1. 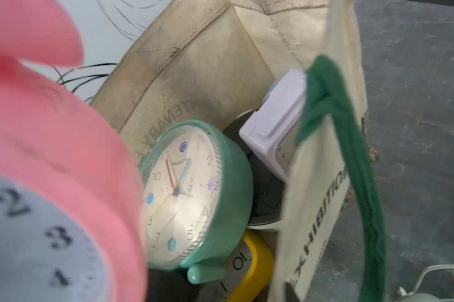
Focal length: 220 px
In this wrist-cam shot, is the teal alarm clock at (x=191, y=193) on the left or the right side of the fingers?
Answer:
Left.
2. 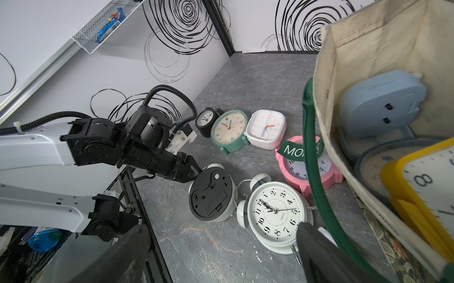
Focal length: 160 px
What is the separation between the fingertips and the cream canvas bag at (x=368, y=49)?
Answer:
27 cm.
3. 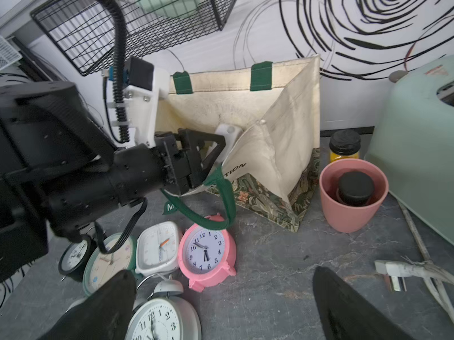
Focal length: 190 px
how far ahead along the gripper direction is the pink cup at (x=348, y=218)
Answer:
15 cm.
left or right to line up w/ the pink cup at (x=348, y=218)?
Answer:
Right.
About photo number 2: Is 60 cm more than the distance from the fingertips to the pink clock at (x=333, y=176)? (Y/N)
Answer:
Y.
